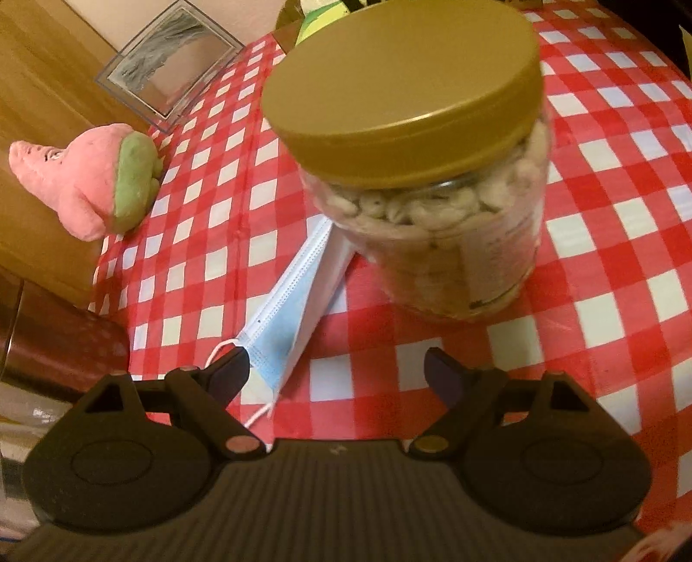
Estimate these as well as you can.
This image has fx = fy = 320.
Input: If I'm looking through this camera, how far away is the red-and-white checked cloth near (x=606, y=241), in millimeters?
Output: About 143 millimeters from the camera.
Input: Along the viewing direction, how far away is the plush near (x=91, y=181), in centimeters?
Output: Approximately 28.7 centimeters.
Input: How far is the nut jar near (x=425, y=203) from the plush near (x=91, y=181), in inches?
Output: Close to 15.1 inches.
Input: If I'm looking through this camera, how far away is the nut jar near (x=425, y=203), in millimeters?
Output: Close to 92 millimeters.
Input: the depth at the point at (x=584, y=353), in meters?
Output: The depth is 0.130 meters.
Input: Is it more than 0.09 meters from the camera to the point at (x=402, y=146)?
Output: No.
